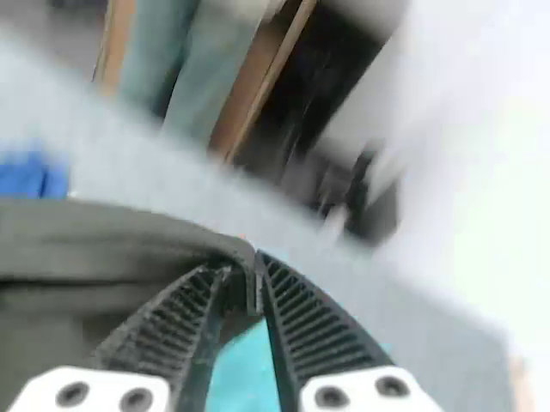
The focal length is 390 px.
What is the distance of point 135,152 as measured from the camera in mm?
536

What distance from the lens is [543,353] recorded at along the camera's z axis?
60.4cm

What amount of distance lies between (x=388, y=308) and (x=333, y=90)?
1.248m

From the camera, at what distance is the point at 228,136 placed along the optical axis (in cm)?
126.8

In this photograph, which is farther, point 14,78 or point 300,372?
point 14,78

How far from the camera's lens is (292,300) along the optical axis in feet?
0.349

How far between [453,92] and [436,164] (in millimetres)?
264

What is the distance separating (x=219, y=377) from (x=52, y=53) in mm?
1600

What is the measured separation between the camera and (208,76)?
0.992 meters

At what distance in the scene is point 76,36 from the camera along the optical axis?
5.379 ft

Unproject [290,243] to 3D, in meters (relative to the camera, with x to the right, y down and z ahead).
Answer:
(0.028, 0.059, 0.548)

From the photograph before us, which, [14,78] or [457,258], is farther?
[457,258]

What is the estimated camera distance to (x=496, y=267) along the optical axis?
77.1 centimetres

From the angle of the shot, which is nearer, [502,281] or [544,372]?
[544,372]

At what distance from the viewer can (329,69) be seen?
157.4 cm

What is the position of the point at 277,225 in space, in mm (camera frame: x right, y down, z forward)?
(10, 35, 559)

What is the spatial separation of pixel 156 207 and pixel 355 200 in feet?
3.515

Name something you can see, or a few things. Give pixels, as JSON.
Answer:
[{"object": "olive shirt", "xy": [95, 249]}]
